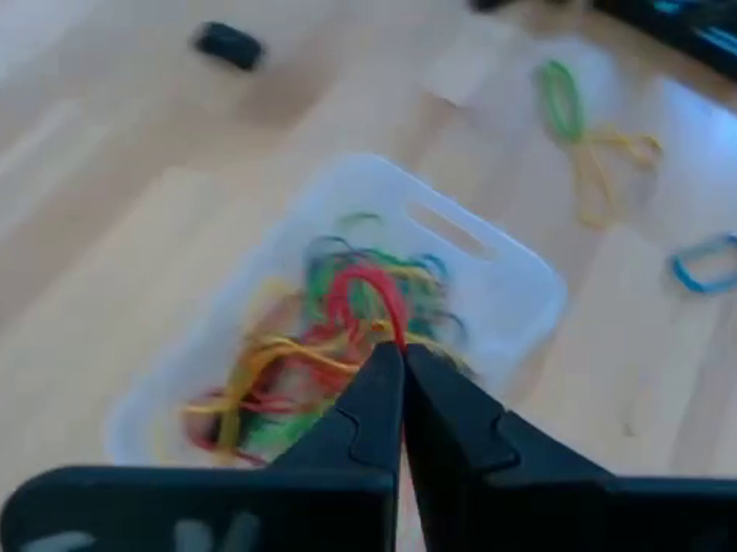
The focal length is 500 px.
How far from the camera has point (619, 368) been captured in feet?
1.098

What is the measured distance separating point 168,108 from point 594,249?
12.89 inches

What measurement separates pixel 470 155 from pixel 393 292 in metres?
0.143

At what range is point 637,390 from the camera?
1.086 ft

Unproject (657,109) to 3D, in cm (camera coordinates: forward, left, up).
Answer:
(44.0, -24.7, 14.3)

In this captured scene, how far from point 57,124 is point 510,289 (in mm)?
334

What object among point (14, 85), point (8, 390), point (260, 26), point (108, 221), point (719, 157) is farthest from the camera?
point (719, 157)

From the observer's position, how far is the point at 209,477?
0.112 ft

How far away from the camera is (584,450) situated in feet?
1.011

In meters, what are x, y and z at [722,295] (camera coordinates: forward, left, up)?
(0.373, -0.256, -0.014)

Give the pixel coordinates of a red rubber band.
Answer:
(361,292)

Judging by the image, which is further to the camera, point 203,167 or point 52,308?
point 203,167

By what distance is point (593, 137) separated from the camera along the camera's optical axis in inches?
16.31

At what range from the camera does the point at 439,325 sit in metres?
0.312

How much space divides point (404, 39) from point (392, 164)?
0.131m

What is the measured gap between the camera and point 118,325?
0.287 meters

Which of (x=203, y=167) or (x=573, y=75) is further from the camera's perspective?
(x=573, y=75)

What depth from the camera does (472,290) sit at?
0.339 metres
